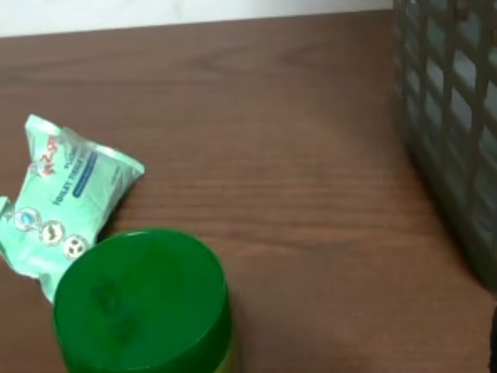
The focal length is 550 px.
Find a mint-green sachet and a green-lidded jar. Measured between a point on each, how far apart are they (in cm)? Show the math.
Mint-green sachet: pixel (81, 175), depth ≈ 33.8 cm
Green-lidded jar: pixel (141, 301), depth ≈ 20.3 cm
Gap in the image plane ≈ 6.8 cm
Depth gap = 33.8 − 20.3 = 13.5 cm
Total distance = √(gap in the image plane² + depth gap²) = √(6.8² + 13.5²) = 15.1 cm
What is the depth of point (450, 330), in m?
0.275
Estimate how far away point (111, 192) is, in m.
0.350
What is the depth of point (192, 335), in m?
0.190
